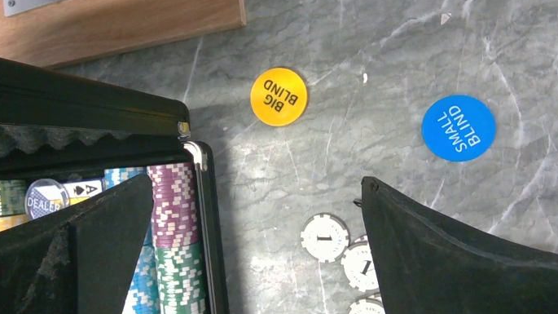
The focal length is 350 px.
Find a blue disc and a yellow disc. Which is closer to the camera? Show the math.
Blue disc: pixel (458, 128), depth ≈ 26.5 cm
Yellow disc: pixel (279, 96), depth ≈ 30.4 cm
Comparison: 26.5 < 30.4
Closer to the camera: blue disc
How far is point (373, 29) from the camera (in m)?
0.288
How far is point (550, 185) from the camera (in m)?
0.251
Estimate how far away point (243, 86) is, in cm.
31.9
